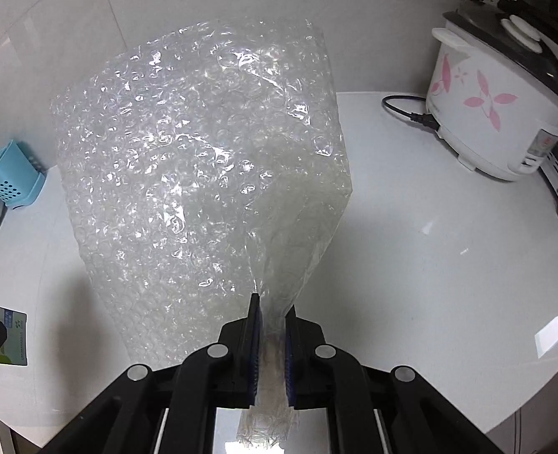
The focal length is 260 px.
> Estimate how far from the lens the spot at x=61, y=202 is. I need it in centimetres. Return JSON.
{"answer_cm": 34.2}
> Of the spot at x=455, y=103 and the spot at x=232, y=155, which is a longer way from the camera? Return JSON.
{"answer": "spot at x=455, y=103"}
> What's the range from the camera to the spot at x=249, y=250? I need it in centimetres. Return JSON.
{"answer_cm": 13.4}
